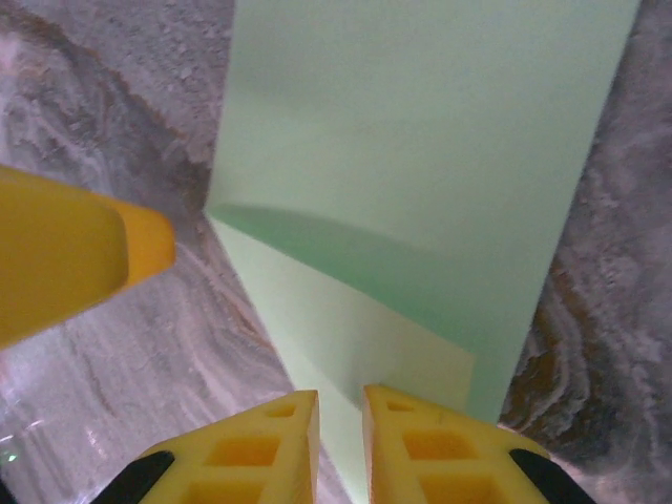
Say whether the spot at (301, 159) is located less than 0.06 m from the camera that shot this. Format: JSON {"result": false}
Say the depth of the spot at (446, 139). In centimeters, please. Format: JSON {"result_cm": 9.2}
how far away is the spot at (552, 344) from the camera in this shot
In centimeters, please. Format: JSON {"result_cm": 8.7}
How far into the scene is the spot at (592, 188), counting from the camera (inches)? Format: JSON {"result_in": 3.1}
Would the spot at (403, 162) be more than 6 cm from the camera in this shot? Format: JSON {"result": true}
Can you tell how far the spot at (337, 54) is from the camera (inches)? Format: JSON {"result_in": 4.0}
